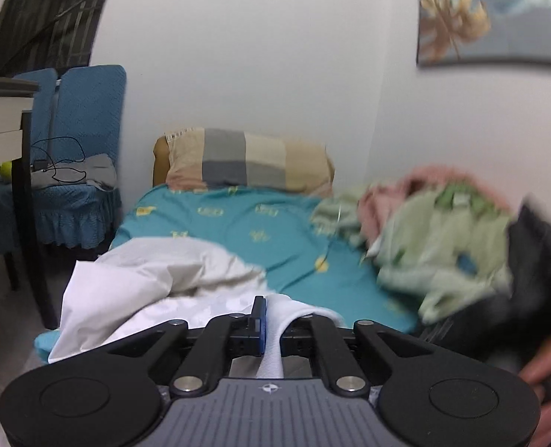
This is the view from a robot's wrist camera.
<question>Which one is more in the foreground, the spot at pixel (336, 170) or the checked pillow at (247, 161)? Return JSON.</question>
<answer>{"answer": "checked pillow at (247, 161)"}</answer>
<question>Where in the image can you see a teal bedsheet? Return JSON.</question>
<answer>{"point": [253, 234]}</answer>
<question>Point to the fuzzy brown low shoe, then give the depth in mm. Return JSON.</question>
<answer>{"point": null, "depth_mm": null}</answer>
